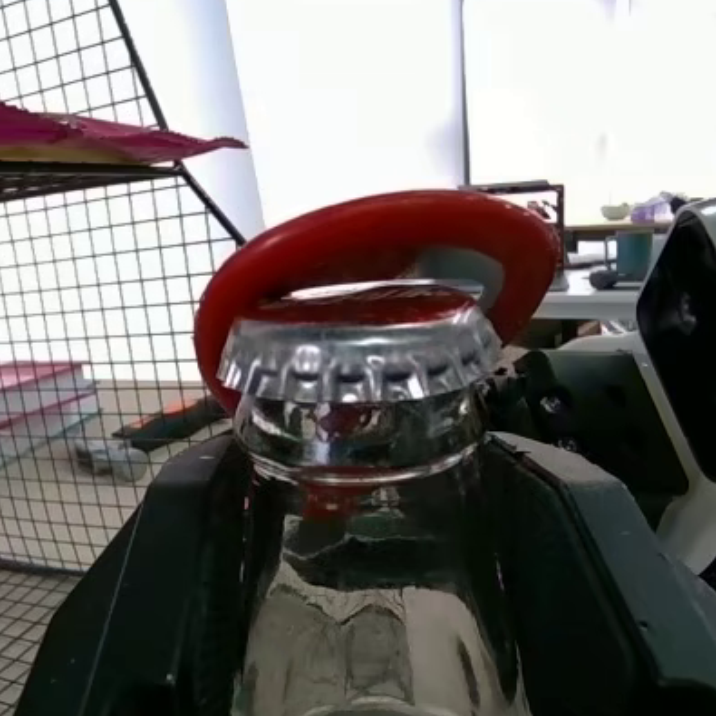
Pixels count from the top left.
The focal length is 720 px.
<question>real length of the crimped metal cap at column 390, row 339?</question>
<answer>Approximately 3.2 centimetres.</answer>
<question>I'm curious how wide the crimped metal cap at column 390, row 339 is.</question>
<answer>Around 1.3 centimetres across.</answer>
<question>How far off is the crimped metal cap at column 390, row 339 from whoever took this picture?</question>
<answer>It's 7.9 centimetres away.</answer>
